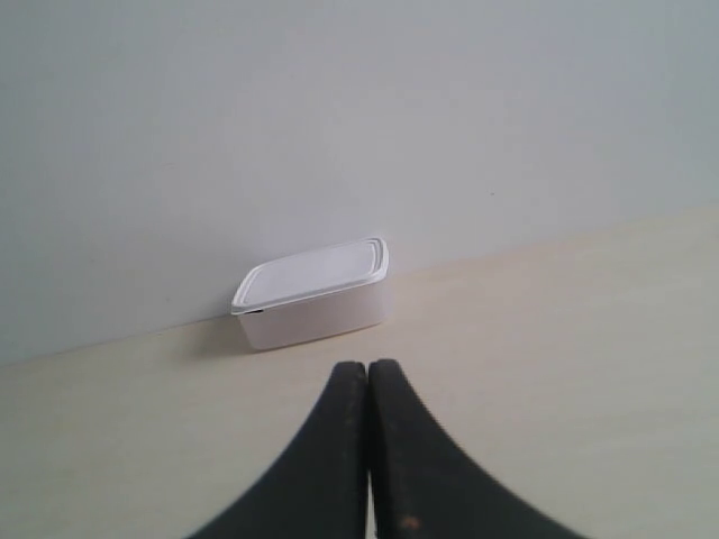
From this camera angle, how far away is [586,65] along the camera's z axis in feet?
2.101

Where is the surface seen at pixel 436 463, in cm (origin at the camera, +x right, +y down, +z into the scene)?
(1.1, 3.0, 7.7)

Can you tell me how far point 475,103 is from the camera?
66.2 centimetres

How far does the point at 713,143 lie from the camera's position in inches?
26.38

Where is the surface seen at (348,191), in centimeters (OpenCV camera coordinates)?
(-1.2, -7.3, 71.1)

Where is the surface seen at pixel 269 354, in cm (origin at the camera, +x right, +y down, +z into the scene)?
(-10.4, 12.5, 64.9)

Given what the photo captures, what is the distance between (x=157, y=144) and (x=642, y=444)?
0.605 meters

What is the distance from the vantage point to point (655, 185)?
0.693m

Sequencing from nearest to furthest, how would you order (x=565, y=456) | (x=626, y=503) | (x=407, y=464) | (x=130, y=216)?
1. (x=407, y=464)
2. (x=626, y=503)
3. (x=565, y=456)
4. (x=130, y=216)

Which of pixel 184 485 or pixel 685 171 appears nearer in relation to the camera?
pixel 184 485

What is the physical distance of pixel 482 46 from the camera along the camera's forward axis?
0.636m

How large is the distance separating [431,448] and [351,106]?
62.0 centimetres

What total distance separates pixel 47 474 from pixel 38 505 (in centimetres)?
4.7

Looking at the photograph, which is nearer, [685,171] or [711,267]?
[711,267]

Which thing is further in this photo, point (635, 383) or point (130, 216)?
point (130, 216)

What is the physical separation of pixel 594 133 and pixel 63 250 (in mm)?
706

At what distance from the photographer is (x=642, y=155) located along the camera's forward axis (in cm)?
67.9

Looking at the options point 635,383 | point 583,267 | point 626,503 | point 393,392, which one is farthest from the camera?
point 583,267

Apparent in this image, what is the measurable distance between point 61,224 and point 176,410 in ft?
1.076

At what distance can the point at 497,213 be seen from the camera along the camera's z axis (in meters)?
0.716

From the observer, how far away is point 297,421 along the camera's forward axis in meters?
0.511

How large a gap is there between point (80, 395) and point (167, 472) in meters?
0.247

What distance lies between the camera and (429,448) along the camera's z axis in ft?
0.268
